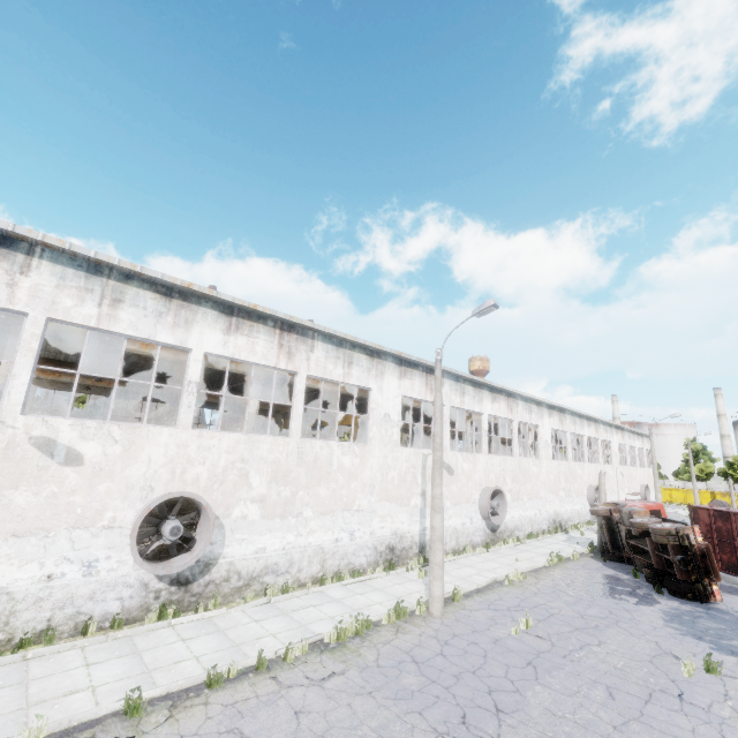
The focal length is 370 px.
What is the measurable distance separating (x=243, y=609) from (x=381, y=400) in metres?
9.76

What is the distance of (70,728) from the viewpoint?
6391 millimetres

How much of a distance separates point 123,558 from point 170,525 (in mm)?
1411

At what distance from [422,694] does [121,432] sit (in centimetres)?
1010

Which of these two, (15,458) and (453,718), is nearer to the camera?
(453,718)

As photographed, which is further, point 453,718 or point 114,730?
point 453,718

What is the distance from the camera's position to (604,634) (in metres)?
11.2

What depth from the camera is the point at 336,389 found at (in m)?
19.7

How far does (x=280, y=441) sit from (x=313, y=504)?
9.51ft

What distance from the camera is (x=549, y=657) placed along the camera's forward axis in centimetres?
965

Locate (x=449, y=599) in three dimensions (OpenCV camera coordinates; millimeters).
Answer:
(2908, 8348, 13391)

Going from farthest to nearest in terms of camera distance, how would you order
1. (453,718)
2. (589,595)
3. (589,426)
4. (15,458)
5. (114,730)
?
(589,426)
(589,595)
(15,458)
(453,718)
(114,730)

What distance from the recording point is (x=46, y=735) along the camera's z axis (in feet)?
19.7

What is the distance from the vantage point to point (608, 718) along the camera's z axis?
24.3 ft

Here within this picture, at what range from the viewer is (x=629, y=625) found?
39.2ft

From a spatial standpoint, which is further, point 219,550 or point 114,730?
point 219,550

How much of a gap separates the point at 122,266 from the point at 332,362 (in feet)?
26.9

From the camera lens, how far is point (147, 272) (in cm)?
1127

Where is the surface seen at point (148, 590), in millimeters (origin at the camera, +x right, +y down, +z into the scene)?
(-6312, 6345, 10547)

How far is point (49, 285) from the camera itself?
32.8 ft

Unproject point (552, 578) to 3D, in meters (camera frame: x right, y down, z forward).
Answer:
(8.28, 9.42, 16.61)

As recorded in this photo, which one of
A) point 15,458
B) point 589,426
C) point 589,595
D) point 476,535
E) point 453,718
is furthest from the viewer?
point 589,426

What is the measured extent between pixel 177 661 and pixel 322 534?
21.6ft
